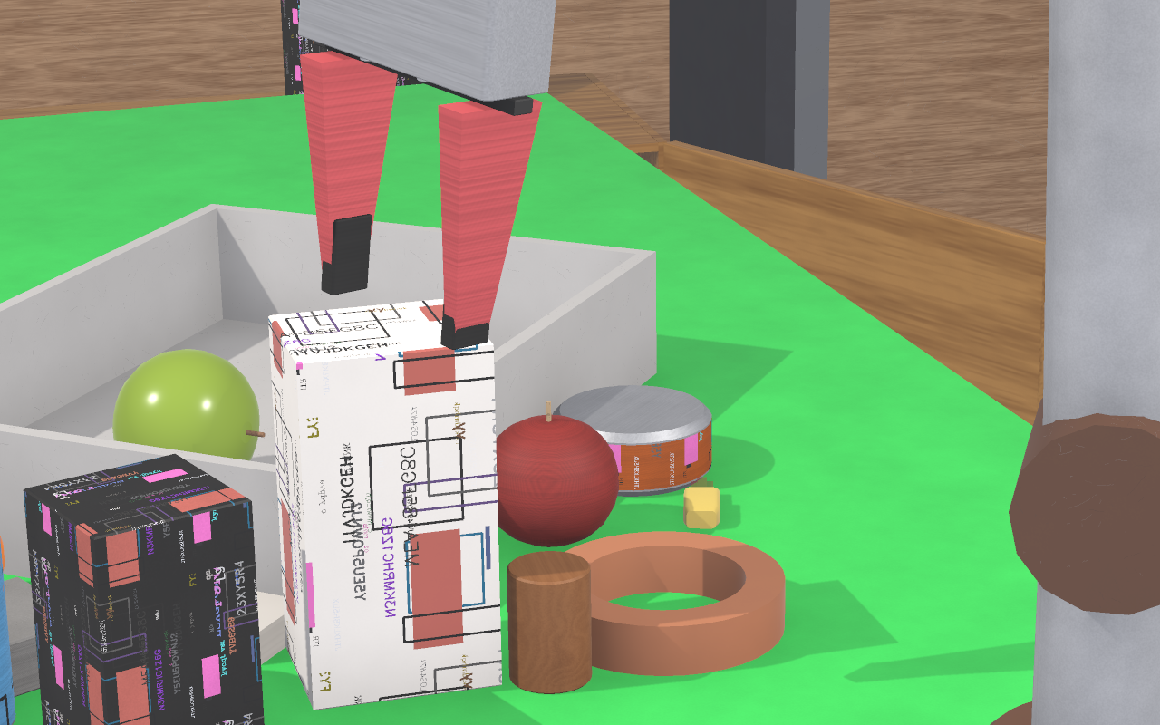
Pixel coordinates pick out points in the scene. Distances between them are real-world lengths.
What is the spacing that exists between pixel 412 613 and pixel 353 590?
0.029 metres

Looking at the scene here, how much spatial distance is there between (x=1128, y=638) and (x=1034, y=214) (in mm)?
3391

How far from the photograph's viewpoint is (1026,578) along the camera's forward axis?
4.278ft

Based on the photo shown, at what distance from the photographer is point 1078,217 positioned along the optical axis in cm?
97.2

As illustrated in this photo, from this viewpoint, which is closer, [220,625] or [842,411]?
[220,625]

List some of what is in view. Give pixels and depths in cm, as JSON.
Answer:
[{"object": "box", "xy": [385, 504], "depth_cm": 115.6}, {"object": "plug", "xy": [701, 505], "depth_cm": 136.9}]

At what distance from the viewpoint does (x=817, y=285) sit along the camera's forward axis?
176.9 centimetres

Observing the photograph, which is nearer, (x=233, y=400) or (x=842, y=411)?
(x=233, y=400)

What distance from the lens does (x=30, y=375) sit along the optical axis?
1519 mm

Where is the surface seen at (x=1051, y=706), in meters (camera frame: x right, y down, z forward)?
(0.181, 0.132, 1.038)

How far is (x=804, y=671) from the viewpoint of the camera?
1.207m

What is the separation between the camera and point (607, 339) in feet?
5.010

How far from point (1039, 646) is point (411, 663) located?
28.8cm

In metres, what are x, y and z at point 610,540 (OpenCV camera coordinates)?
(0.014, 0.085, 1.294)

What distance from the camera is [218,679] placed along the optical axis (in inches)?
43.25

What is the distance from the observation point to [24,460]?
1301 mm

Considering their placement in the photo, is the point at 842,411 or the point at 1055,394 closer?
the point at 1055,394

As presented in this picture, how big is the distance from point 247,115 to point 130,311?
66.7cm
